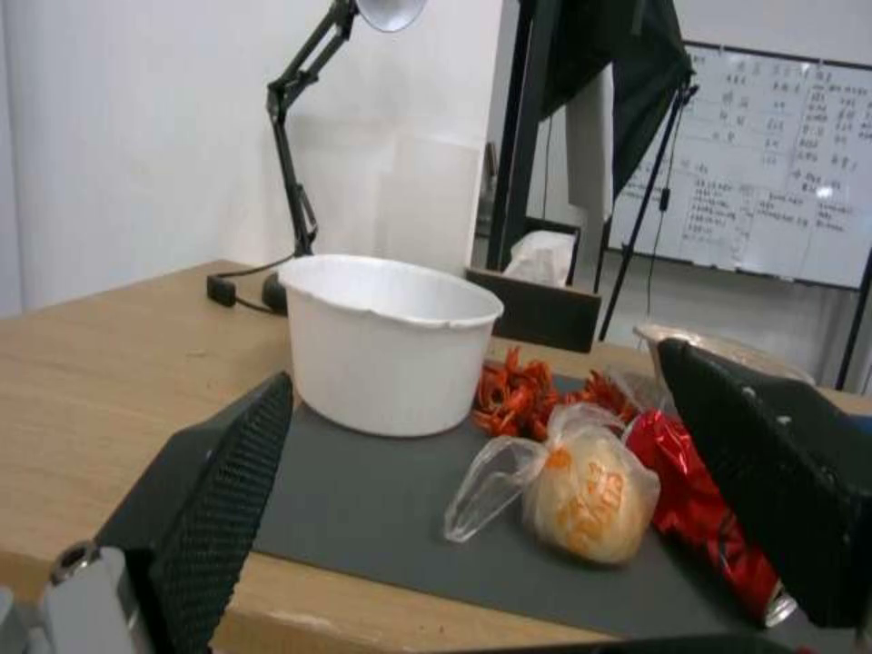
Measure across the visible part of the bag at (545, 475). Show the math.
Actual size ≈ 12.4 cm
Opposite edges: (471, 465), (659, 492)
Apparent size = √((659 − 471)² + (492 − 465)²) = 190 px
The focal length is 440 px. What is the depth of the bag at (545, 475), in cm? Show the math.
Distance = focal length × actual size / apparent size = 440 × 12.4 / 190 = 28.7 cm
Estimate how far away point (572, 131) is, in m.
1.477
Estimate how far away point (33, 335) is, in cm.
44.1
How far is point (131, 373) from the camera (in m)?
0.410
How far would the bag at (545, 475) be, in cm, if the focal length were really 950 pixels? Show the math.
Distance = focal length × actual size / apparent size = 950 × 12.4 / 190 = 62.0 cm
